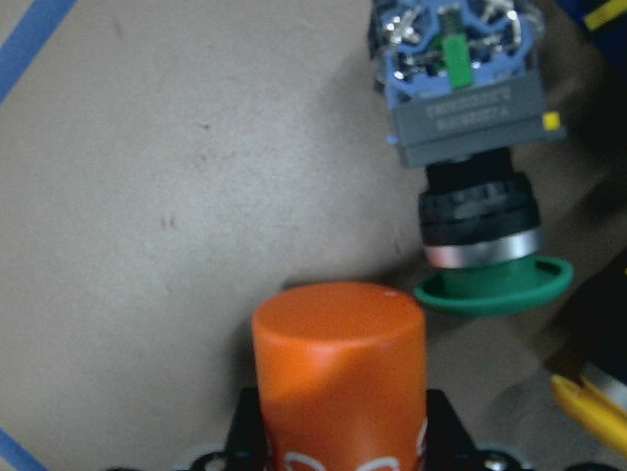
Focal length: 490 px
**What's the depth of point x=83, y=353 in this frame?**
167 millimeters.

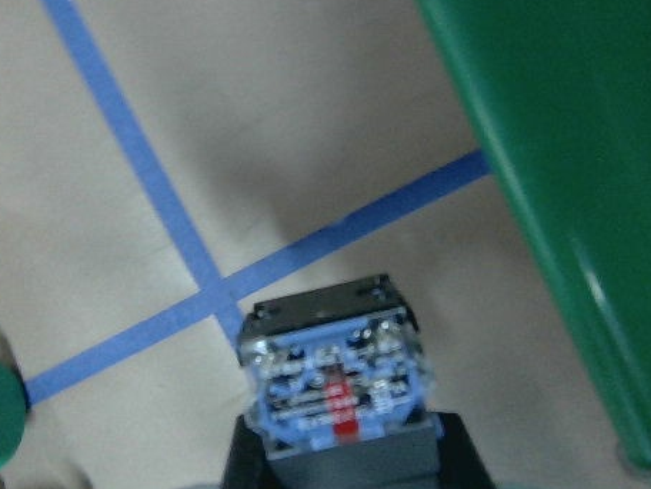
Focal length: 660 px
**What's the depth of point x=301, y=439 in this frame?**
140 millimeters.

